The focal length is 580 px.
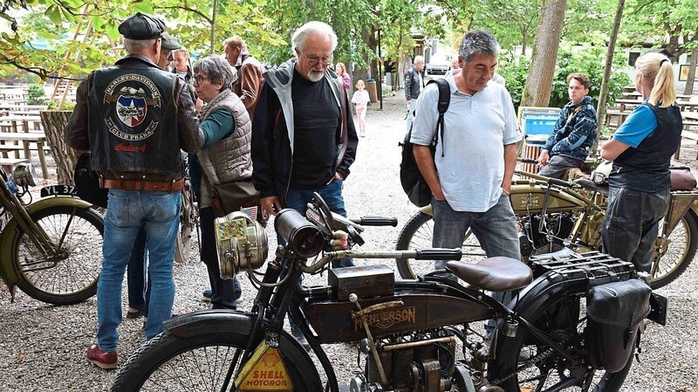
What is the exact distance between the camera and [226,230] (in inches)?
87.5

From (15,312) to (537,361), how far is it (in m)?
3.58

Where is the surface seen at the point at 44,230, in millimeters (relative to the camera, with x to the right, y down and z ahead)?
(-2216, 254, 4246)

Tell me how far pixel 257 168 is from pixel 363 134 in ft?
37.8

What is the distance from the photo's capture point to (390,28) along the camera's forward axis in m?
20.6

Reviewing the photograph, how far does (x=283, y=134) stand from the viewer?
3.47 metres

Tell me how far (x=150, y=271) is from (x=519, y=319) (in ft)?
6.79

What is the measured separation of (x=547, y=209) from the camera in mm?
4621

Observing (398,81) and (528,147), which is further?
(398,81)

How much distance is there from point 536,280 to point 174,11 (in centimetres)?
515

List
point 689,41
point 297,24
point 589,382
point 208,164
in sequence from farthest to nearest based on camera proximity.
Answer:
point 689,41
point 297,24
point 208,164
point 589,382

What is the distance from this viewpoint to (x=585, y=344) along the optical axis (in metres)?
2.88

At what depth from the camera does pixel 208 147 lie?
3717mm

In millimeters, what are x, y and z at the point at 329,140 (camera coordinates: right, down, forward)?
(-122, -342, 3637)

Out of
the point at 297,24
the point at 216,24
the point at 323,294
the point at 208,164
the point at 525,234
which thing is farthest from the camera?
the point at 297,24

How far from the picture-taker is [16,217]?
4078 millimetres

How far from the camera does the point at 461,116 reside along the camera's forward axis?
327 centimetres

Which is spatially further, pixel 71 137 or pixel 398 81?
pixel 398 81

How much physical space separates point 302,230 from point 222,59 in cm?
206

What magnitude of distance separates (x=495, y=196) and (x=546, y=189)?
135cm

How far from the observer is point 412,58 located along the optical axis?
119ft

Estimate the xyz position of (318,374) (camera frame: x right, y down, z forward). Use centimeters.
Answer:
(-13, 75, 245)

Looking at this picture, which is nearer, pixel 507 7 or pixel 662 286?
pixel 662 286
